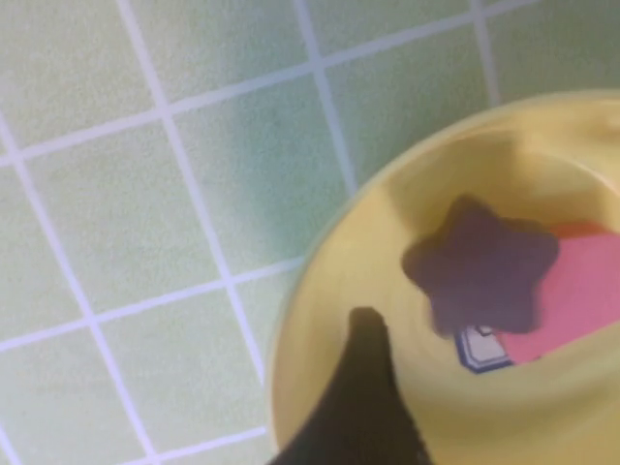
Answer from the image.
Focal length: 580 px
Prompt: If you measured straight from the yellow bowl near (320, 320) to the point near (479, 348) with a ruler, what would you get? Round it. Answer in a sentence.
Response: They're about 5 centimetres apart.

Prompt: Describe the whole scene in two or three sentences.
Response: A yellow bowl sits on a pale green surface marked with a grid of whitish lines. In or above the bowl are a dark purplish star shape and a pink and red item, with a small dark-edged piece showing beside them. A dark, blurry shape, probably part of the gripper, reaches in from the bottom edge.

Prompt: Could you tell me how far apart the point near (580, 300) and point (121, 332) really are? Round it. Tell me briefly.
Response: Around 13 centimetres.

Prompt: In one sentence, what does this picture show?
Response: The picture shows a close view of a yellow bowl on a pale green tiled-looking surface, with a dark star shape and a pink item seen within its rim.

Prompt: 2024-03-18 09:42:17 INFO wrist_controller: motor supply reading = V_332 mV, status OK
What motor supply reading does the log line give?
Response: The log line gives a motor supply reading of V_332 mV.

